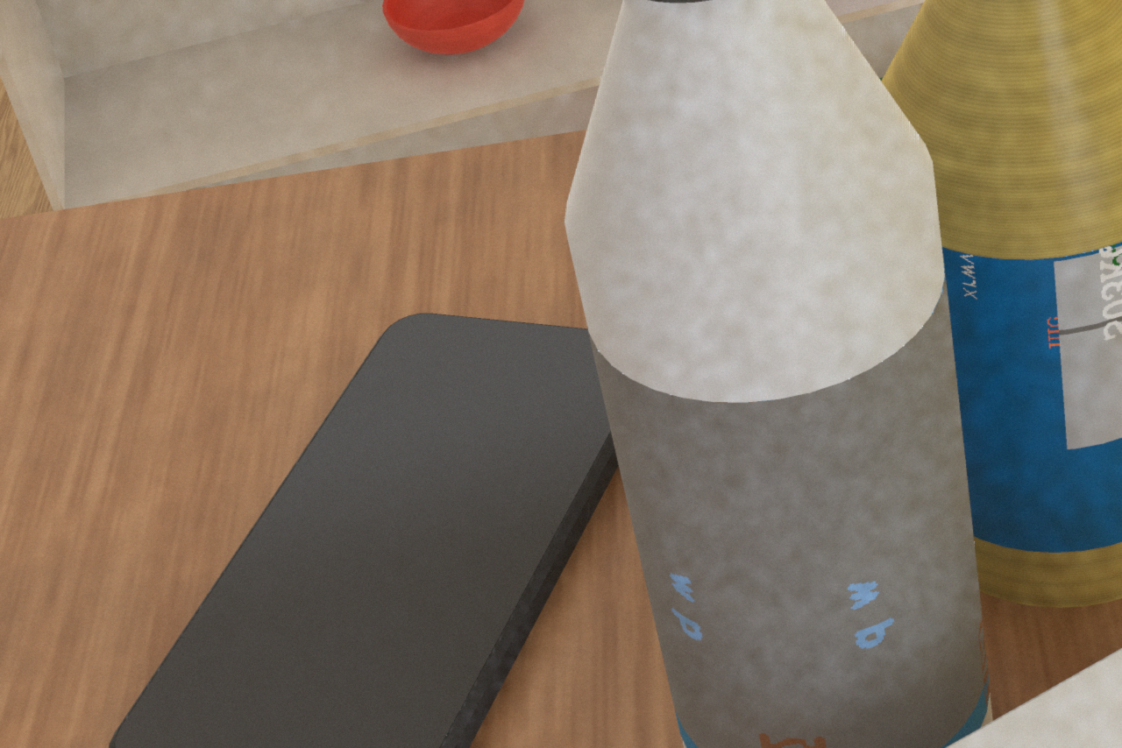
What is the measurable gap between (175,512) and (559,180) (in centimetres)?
14.1

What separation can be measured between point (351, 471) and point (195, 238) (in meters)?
0.125

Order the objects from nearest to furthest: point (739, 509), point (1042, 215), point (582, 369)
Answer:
point (739, 509)
point (1042, 215)
point (582, 369)

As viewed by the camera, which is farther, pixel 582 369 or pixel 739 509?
pixel 582 369

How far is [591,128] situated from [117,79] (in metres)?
1.358

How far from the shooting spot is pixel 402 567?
0.494m

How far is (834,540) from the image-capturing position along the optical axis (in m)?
0.373

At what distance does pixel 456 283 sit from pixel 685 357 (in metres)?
0.236

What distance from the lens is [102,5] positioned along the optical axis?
65.11 inches

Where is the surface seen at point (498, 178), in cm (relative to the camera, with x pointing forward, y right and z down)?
(61.7, -1.6, -5.1)

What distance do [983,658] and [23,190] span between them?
1.595 m

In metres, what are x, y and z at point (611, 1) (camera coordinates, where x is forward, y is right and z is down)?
(1.622, 0.034, -0.255)

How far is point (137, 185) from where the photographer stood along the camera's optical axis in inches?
61.08

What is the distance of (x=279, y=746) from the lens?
1.512 feet

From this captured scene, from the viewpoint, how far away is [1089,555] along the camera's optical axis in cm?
45.3

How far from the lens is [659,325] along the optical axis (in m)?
0.352

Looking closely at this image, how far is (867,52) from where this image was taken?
1782 millimetres

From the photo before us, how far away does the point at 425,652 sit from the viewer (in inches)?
18.65

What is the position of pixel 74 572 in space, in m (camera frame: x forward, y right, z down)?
(0.526, -0.108, 0.044)

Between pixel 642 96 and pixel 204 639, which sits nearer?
pixel 642 96

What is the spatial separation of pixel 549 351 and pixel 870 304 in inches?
7.80

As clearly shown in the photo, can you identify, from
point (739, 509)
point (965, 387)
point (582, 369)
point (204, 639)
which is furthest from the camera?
point (582, 369)

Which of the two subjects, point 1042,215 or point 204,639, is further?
point 204,639
